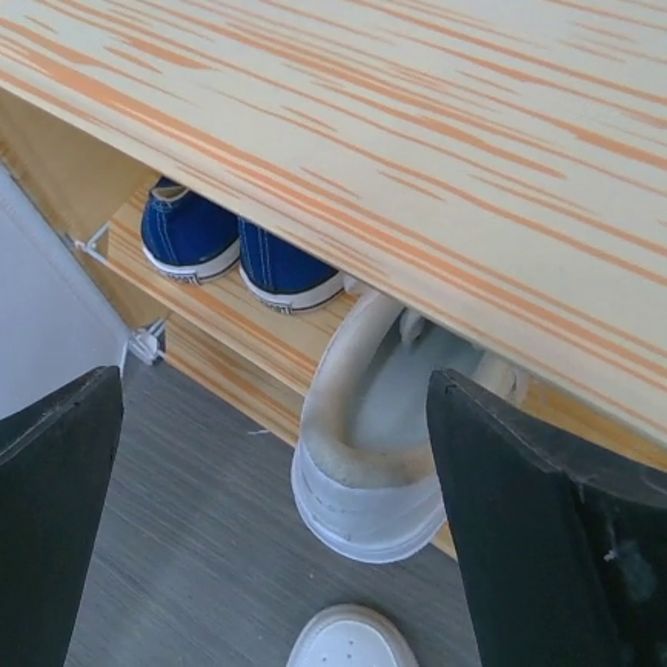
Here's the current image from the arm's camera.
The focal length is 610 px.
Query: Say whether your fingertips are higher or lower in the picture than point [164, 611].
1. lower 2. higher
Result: 2.
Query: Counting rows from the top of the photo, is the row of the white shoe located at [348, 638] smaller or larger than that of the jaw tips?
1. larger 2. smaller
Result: 1.
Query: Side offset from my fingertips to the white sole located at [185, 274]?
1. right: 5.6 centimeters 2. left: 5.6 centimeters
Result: 2.
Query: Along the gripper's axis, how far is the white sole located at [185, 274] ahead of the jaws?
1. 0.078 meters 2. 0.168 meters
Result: 2.
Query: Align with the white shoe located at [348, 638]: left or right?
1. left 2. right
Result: 2.
